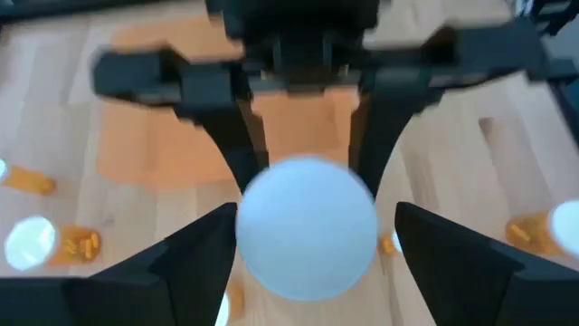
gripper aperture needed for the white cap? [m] roughly 0.044 m
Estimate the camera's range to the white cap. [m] roughly 0.091 m
